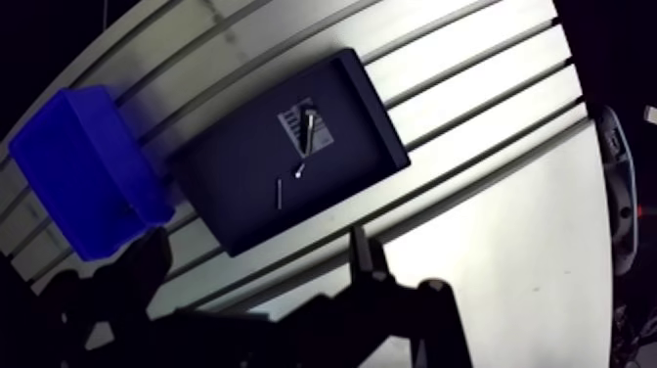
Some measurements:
From this vantage point, how far off is the spot at pixel (540, 40) in millimetres? Answer in a sentence.
The z-distance from the camera to the spot at pixel (540, 40) is 337 millimeters.

Measured from the camera, is the spot at pixel (362, 113) farther than the spot at pixel (608, 321)?
nope

Camera-to-spot at pixel (417, 57) range in millimetres? Answer in a sentence.
Along the camera's viewing axis, the spot at pixel (417, 57) is 344 millimeters out.

Under 200 millimeters from the camera, the spot at pixel (198, 144)?
nope

For this image, determine the depth of the spot at pixel (106, 216). Give it in millimetres. Answer in a sentence.
The distance between the lens and the spot at pixel (106, 216) is 378 millimeters.

Please report the distance between the lens and the spot at pixel (416, 89). Give it in millimetres. Answer in a sentence.
From the viewpoint of this photo, the spot at pixel (416, 89) is 363 millimeters away.

